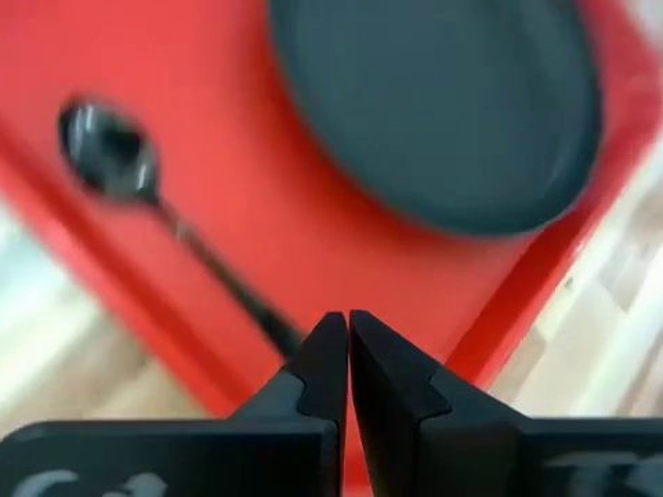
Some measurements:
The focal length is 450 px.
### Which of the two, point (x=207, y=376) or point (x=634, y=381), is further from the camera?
Point (x=634, y=381), it's more distant.

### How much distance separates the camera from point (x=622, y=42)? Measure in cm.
It's 38.9cm away.

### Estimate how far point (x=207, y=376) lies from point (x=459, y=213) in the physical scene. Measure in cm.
Close to 16.9cm.

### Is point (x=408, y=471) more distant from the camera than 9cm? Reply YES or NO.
NO.

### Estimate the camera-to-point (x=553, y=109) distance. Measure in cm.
Roughly 32.9cm from the viewpoint.

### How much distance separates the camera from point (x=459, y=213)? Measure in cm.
Its depth is about 27.0cm.

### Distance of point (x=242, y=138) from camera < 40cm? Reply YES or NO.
YES.

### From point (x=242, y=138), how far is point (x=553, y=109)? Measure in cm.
About 22.6cm apart.

